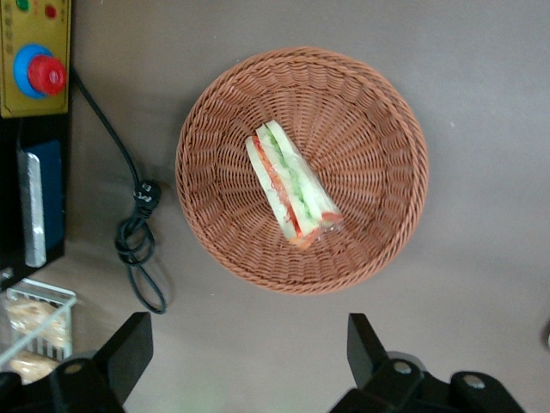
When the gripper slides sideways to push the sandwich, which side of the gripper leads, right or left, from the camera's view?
right
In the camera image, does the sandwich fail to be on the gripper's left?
yes
